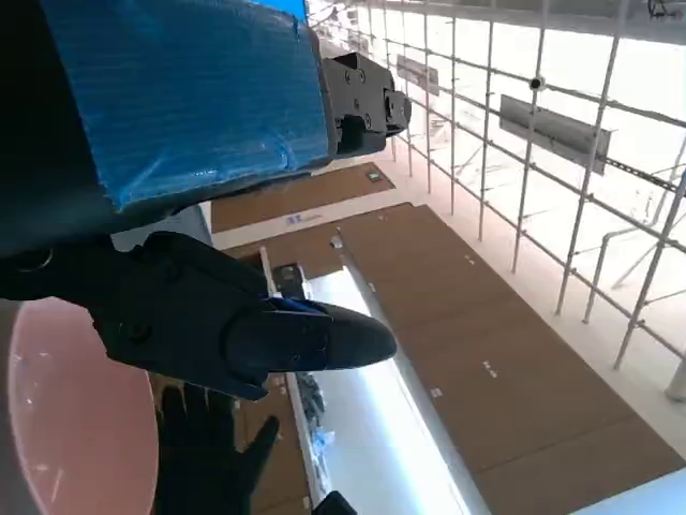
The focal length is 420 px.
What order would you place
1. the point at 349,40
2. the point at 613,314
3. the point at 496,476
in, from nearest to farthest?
the point at 496,476
the point at 613,314
the point at 349,40

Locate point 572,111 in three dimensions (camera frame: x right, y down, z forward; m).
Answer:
(1.800, -1.160, 3.241)

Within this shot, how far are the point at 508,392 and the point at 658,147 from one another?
6.109 feet

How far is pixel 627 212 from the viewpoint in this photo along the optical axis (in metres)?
2.961

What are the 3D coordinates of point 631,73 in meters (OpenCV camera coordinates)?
(1.937, -1.245, 2.776)

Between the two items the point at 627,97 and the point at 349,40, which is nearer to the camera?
the point at 627,97

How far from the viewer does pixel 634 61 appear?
2.750 metres

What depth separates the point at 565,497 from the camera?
2082 millimetres

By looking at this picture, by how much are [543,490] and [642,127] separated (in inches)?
93.56

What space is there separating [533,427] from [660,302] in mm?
1342

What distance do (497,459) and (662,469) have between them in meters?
0.813

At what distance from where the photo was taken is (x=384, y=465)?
247.6 cm

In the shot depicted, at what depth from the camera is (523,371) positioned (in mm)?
2683

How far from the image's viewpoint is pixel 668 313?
277.6 cm

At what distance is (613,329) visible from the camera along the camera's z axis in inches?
116.40

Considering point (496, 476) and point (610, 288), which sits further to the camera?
point (610, 288)

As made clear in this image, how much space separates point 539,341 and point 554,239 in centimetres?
112.0

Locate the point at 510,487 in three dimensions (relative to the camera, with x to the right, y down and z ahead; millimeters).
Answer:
(872, 1172, 2147)

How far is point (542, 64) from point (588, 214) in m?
1.292

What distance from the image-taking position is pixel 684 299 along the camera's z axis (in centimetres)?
269.3

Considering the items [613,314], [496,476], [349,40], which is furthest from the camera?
[349,40]

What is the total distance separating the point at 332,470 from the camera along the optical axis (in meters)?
2.476

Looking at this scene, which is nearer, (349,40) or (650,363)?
(650,363)
